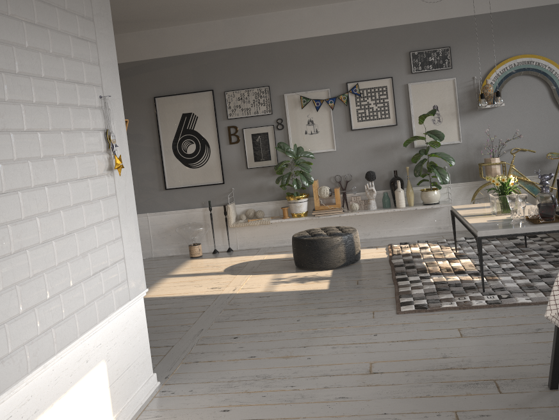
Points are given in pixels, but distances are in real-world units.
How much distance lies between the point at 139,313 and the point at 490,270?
3155 mm

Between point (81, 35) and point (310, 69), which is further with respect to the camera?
point (310, 69)

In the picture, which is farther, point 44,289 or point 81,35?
point 81,35

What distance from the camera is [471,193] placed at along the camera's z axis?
6998 mm

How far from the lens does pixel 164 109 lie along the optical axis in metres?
7.44

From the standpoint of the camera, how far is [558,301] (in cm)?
224

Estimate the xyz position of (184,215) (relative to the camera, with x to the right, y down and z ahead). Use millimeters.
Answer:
(-1262, 64, 7623)

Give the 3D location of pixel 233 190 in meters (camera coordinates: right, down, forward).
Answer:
(-0.61, -0.25, 7.47)

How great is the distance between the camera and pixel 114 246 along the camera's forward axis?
10.2 feet

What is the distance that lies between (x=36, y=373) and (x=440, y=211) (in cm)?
563

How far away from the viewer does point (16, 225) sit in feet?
7.53

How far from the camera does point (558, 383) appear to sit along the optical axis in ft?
9.44

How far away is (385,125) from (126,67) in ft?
11.5

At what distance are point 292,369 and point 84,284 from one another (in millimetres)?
1418

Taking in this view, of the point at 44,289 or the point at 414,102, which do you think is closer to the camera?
the point at 44,289

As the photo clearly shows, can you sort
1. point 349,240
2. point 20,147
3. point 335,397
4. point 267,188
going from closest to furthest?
point 20,147 < point 335,397 < point 349,240 < point 267,188

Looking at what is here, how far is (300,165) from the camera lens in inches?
272

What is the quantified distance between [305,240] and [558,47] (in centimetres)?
388

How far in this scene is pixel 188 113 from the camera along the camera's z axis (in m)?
7.39

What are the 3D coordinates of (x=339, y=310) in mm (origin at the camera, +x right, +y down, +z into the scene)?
(474, 789, 4556)

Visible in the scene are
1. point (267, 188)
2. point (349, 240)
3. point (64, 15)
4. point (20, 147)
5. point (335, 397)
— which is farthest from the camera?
point (267, 188)

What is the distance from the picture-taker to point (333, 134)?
281 inches

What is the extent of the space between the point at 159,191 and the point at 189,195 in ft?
1.37
